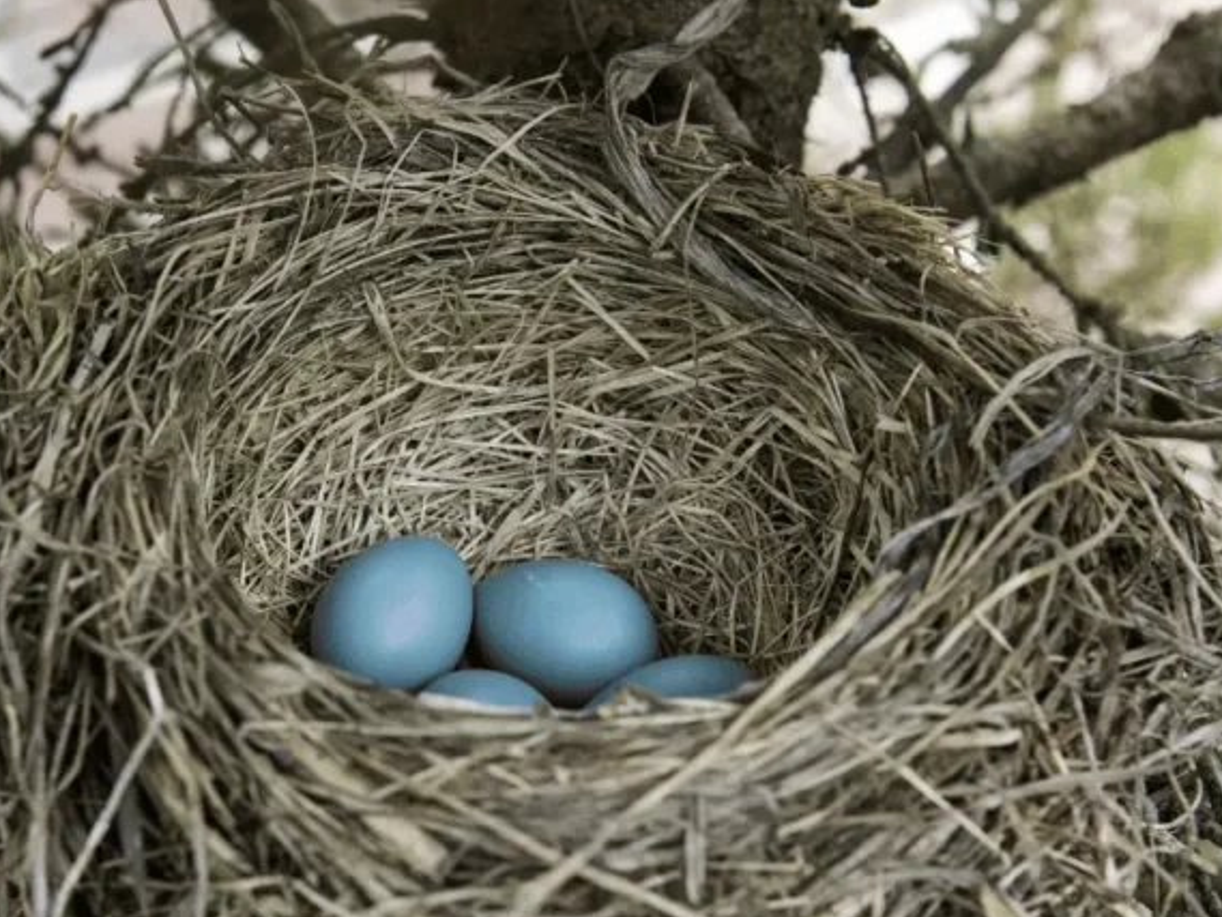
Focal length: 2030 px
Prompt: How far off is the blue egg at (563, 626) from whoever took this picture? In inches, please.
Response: It's roughly 12 in from the lens.

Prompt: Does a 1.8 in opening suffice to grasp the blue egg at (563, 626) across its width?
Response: Yes.

